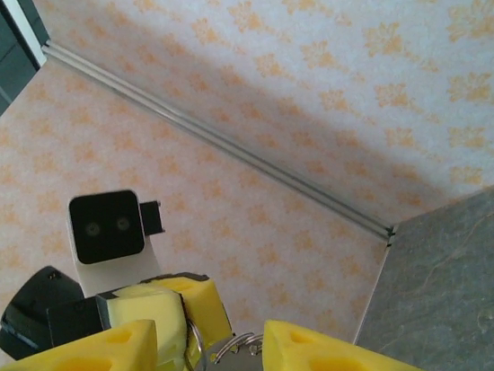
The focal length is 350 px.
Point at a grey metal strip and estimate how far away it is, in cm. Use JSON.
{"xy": [193, 126], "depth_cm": 85.0}
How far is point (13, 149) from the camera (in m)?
0.809
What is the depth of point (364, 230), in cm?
85.1
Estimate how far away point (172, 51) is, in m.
0.675
